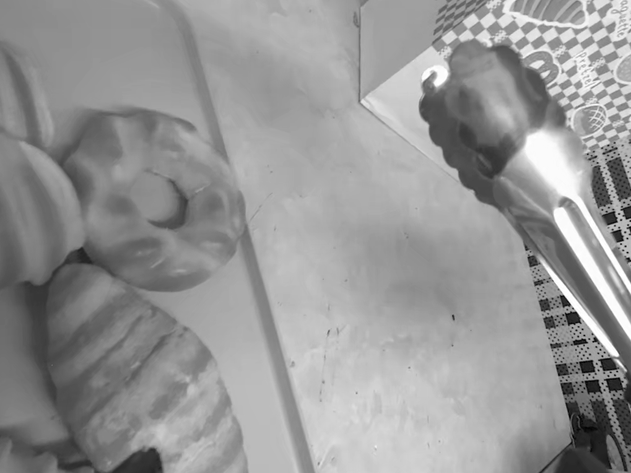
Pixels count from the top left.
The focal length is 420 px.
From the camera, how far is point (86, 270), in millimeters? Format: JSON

{"result_mm": 215}

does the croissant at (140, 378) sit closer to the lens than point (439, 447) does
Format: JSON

{"result": true}

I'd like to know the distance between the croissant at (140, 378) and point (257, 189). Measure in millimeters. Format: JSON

{"result_mm": 171}

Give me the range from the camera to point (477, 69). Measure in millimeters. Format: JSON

{"result_mm": 152}

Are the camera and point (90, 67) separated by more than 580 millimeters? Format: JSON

{"result": false}

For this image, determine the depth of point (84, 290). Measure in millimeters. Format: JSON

{"result_mm": 210}

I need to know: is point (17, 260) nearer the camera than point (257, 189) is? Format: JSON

{"result": true}

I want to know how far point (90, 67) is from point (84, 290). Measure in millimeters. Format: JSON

{"result_mm": 141}

